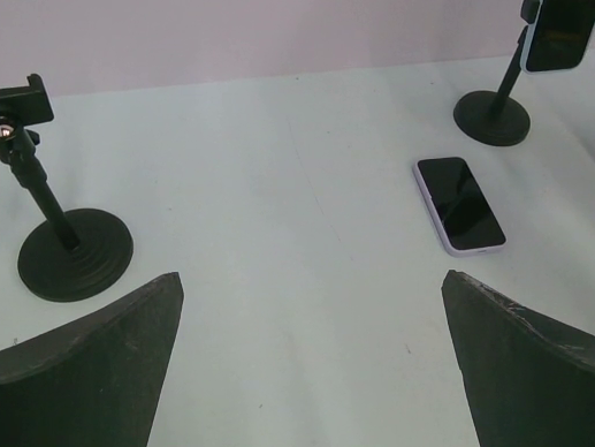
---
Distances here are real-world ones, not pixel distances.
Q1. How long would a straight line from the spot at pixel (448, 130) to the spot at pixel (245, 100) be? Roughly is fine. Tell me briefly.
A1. Looks like 12 inches.

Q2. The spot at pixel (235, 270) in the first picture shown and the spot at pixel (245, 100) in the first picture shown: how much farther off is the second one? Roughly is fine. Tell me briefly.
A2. Approximately 7 inches.

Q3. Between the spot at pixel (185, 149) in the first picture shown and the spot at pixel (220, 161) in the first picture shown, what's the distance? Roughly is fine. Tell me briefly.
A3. Around 2 inches.

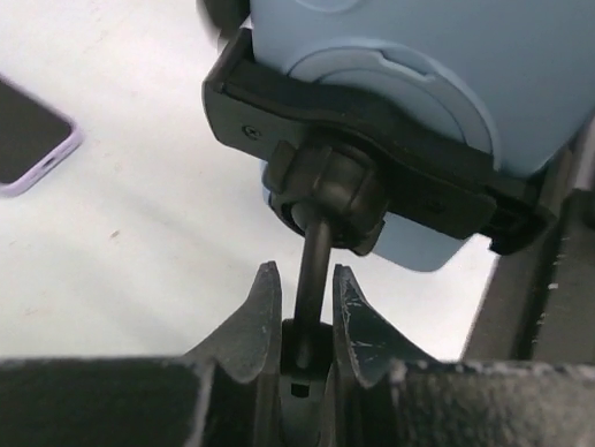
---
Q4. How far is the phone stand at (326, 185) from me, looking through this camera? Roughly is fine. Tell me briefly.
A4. Maybe 4 inches.

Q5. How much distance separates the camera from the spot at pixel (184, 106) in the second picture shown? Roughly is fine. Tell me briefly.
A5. Depth: 15 inches.

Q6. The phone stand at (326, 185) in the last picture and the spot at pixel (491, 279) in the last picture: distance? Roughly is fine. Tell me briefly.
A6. Straight line: 10 inches.

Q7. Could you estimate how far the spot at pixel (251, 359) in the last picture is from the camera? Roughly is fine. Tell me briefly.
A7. 3 inches from the camera.

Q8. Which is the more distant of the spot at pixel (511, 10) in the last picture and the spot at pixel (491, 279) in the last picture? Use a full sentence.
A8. That would be the spot at pixel (491, 279) in the last picture.

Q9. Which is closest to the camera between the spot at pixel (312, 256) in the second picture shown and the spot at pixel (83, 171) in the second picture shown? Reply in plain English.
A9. Closer: the spot at pixel (312, 256) in the second picture shown

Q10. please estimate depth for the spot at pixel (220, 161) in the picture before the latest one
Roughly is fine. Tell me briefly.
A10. Around 23 inches.

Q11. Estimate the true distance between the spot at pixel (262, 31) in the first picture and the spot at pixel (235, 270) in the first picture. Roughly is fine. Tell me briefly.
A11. Estimated: 14 inches.

